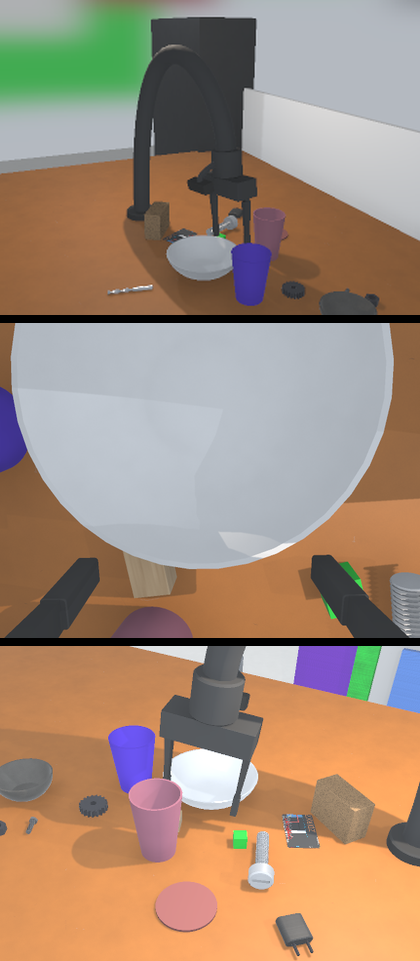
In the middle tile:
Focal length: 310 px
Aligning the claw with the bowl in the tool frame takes 0.2cm to the left and 6.9cm up.
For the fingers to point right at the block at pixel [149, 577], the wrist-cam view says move down.
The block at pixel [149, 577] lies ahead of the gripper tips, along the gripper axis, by 2.8cm.
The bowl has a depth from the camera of 18.4cm.
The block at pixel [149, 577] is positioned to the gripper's left.
